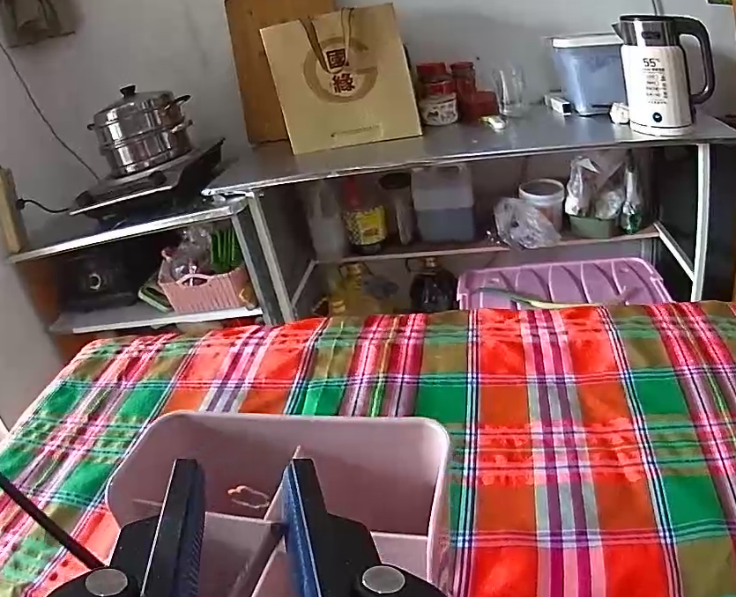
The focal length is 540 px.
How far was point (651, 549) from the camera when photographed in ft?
0.927

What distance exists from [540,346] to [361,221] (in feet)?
3.410

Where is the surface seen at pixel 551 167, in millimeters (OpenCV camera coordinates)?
(532, -368, 1451)

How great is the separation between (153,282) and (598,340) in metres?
1.166

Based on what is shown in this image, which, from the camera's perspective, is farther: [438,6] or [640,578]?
[438,6]

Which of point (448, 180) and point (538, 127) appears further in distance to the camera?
point (448, 180)

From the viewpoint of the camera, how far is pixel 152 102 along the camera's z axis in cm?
124.0

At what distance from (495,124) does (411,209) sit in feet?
1.208

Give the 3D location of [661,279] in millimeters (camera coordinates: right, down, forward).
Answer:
(761, -61, 1245)

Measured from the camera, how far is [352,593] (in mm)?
75

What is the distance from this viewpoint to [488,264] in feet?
5.003

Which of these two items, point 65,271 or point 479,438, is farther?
point 65,271

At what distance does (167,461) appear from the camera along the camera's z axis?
0.829 feet

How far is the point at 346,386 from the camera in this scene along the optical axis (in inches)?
19.03

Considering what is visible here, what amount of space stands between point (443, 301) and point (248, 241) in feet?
2.059

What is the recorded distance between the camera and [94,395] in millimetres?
534

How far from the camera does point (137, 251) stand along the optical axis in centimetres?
139.6

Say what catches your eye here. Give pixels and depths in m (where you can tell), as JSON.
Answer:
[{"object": "dark chopstick", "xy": [243, 588]}, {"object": "white kettle", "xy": [659, 75], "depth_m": 0.903}, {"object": "brown paper bag", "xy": [342, 79], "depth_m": 1.182}]
